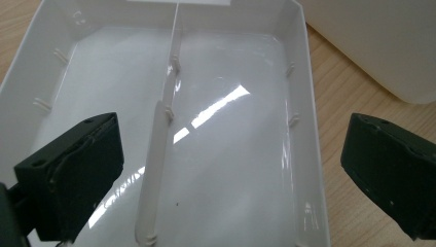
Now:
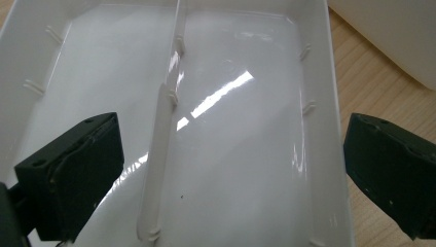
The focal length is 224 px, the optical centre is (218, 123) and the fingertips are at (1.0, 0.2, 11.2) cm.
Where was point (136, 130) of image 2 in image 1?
[135, 143]
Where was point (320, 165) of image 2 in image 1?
[304, 172]
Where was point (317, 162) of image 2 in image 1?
[301, 169]
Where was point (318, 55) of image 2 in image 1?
[300, 71]
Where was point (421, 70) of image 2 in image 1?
[395, 84]
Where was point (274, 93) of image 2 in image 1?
[262, 107]
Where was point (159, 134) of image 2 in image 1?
[156, 144]
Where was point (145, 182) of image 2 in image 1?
[142, 189]
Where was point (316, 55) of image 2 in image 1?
[298, 71]
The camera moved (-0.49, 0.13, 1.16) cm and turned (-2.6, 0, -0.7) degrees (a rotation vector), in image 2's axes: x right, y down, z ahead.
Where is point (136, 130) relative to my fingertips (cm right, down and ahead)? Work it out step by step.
Match in image 1: (135, 143)
Lens distortion: small
With the camera's turn undone = (135, 143) rotated by (2.6, 0, 0.7) degrees = (135, 132)
Disparity in y = 132 - 130 = 2 px, too small to triangulate
Depth by eye ~ 13.3 cm
Right of the camera = (x - centre x) * depth / focal length = (136 - 218) * 13.3 / 224 = -4.9 cm
Down from the camera = (y - centre y) * depth / focal length = (130 - 123) * 13.3 / 224 = 0.4 cm
Offset = (right, down, depth) - fingertips = (-4.9, 0.4, 13.3) - (1.0, 0.2, 11.2) = (-5.9, 0.2, 2.1) cm
If I closed now, would that point be between the fingertips? no
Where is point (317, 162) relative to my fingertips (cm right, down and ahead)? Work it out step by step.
Match in image 1: (301, 169)
Lens distortion: small
With the camera's turn undone = (301, 169) rotated by (2.6, 0, 0.7) degrees = (300, 159)
Disparity in x = 300 - 317 = -17 px
Pixels from centre = 300 - 218 = 82 px
Depth = (focal length * move right - pixels from centre * move ahead) / disparity = (224 * (-0.49) - 82 * 1.16) / (-17) = (-109.76 - 95.12) / (-17) = -204.88 / (-17) = 12.1 cm
Right of the camera = (x - centre x) * depth / focal length = (317 - 218) * 12.1 / 224 = 5.3 cm
Down from the camera = (y - centre y) * depth / focal length = (162 - 123) * 12.1 / 224 = 2.1 cm
Offset = (right, down, depth) - fingertips = (5.3, 2.1, 12.1) - (1.0, 0.2, 11.2) = (4.3, 1.9, 0.9) cm
If I closed now, would that point be between the fingertips? no
